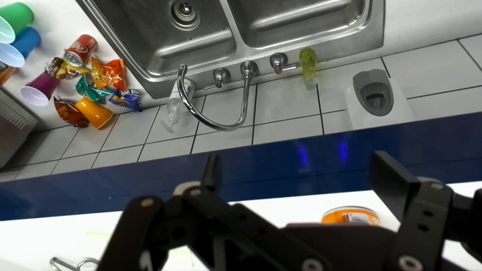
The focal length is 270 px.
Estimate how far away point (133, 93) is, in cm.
101.7
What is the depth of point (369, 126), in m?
0.61
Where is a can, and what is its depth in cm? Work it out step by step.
Location: (77, 54)
Edge pixels: (69, 63), (94, 38)
Size in pixels = sqrt((94 - 69)**2 + (63 - 38)**2) = 35 px
Actual size ~ 11.6 cm
Depth = focal length * actual size / size in pixels = 270 * 11.6 / 35 = 89.5 cm
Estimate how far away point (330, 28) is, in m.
0.83
